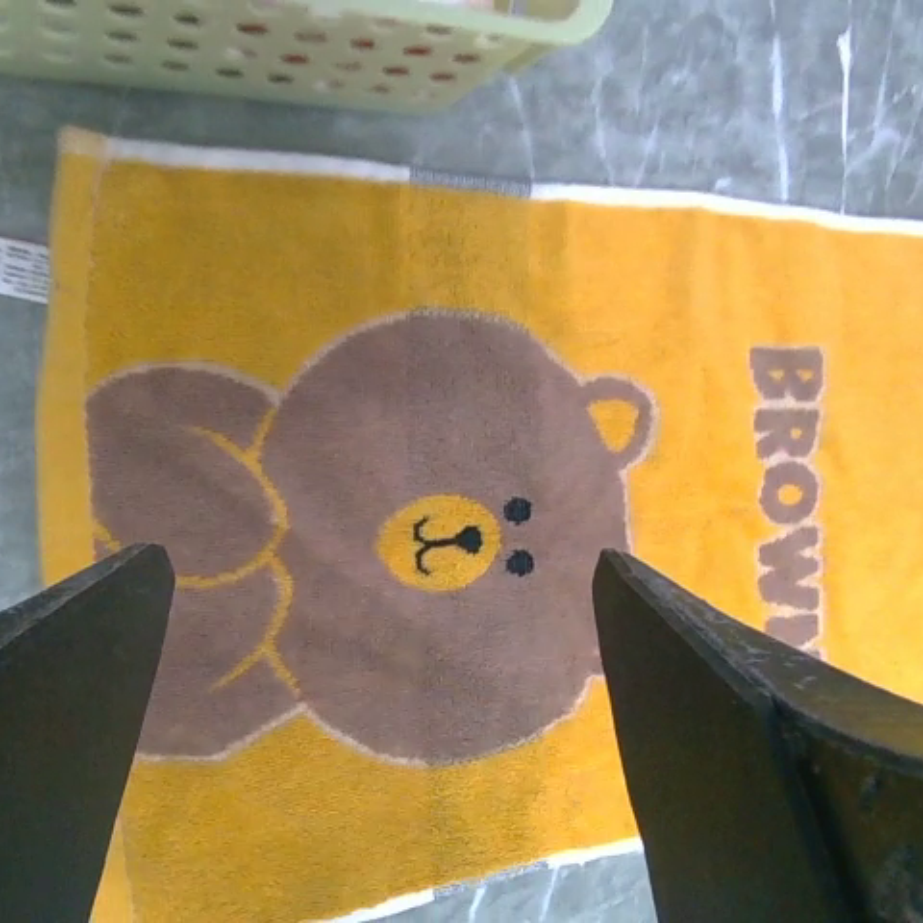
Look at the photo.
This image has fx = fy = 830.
The lateral shift required before the jaws line up with the green basket at [177, 47] is 2 inches left.
In camera coordinates, the green basket at [177, 47] has a depth of 8 inches.
In the gripper's forward direction, the gap from the tips to the yellow towel at [564, 387] measures 5 inches.
